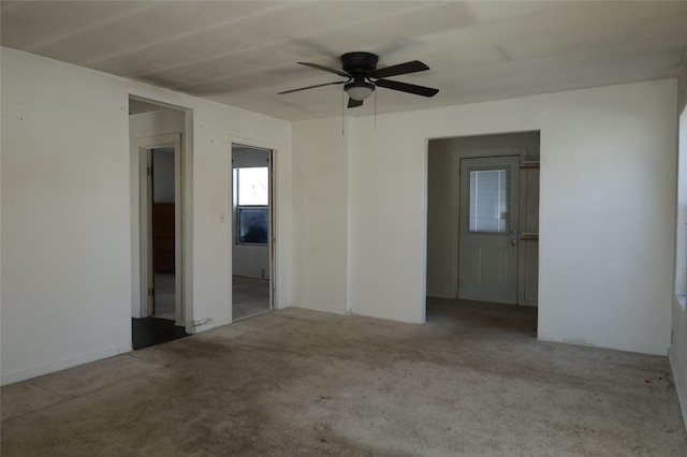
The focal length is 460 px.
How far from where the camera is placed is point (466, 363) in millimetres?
3934

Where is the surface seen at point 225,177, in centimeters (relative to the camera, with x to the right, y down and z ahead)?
(-133, -58, 517)

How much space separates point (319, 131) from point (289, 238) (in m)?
1.46

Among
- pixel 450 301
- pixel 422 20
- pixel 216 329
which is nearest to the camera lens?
pixel 422 20

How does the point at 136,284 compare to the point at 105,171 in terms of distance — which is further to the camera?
the point at 136,284

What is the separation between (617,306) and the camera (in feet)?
14.0

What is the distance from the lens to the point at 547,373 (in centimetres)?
369

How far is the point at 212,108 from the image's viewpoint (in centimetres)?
498

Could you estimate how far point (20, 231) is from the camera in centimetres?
342

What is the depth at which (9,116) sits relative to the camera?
3350mm

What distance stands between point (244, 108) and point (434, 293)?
12.5 feet

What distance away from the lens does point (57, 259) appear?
3.64 metres

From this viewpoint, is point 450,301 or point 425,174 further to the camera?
point 450,301

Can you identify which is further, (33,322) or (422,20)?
(33,322)

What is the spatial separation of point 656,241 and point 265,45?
374 cm

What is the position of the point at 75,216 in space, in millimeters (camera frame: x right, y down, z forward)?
(-2200, -101, 3766)

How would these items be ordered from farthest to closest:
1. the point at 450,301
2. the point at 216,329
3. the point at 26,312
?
the point at 450,301 > the point at 216,329 > the point at 26,312

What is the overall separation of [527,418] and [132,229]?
465 centimetres

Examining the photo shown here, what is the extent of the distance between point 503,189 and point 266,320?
368 centimetres

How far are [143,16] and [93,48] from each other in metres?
0.82

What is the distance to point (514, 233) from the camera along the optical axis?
634 centimetres

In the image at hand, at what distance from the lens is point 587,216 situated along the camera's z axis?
438 cm

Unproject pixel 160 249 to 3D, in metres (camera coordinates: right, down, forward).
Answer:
(-3.65, 0.42, 9.15)
